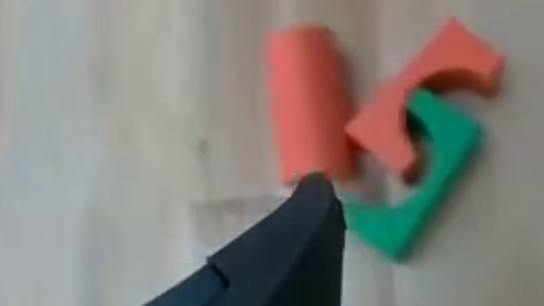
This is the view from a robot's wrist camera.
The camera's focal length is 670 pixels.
please estimate depth for the point at column 232, row 292 -> 2.8 in
Identify whichever of the point at column 15, row 187 and the point at column 508, row 144 lies farther from the camera. -> the point at column 15, row 187
how far away is the point at column 288, row 300 from the camera in this shot -> 2.9 in
Distance of the point at column 512, row 77 from the lens? -> 10.6 in
